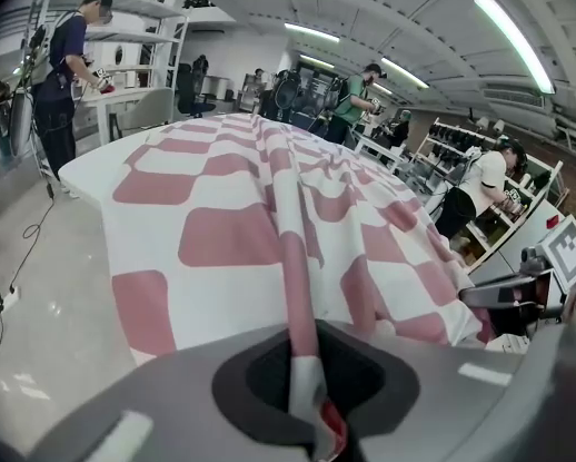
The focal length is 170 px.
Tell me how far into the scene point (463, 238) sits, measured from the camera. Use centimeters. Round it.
166 centimeters

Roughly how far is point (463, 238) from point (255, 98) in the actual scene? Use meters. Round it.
6.78 meters

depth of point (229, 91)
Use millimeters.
4860 millimeters

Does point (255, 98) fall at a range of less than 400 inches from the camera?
Yes

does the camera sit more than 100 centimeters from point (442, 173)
Yes

